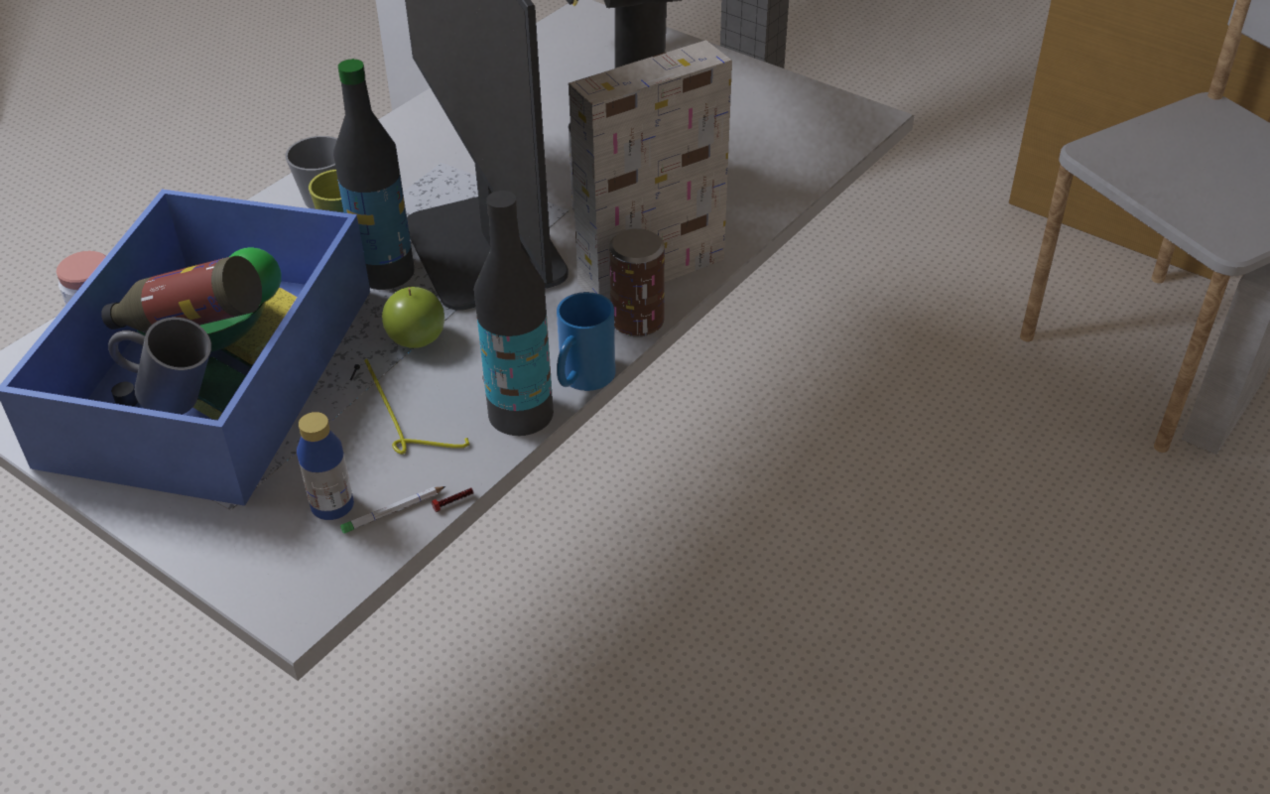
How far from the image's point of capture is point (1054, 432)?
8.946 ft

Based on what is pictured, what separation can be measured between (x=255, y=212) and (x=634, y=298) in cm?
48.7

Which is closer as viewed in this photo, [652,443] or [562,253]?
[562,253]

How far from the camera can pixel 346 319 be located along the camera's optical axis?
1723 mm

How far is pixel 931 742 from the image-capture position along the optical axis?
2218 mm

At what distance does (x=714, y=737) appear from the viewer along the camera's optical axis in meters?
2.23

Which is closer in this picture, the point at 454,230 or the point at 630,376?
the point at 630,376

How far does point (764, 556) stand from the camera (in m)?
2.50

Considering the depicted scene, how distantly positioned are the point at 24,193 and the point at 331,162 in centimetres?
177.6

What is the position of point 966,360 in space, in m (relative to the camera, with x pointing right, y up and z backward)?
(0.686, 0.075, -2.882)

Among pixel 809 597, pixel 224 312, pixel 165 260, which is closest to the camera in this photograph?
pixel 224 312

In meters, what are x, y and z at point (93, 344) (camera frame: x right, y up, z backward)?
(-0.635, 0.061, -1.637)

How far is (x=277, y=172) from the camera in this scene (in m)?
3.41

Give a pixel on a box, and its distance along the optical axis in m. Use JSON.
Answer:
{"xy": [652, 159], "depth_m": 1.657}

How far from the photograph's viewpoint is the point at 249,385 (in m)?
1.49

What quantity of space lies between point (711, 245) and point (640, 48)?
0.27 meters

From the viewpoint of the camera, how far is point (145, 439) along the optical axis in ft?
4.85

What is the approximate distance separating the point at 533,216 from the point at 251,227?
427 mm
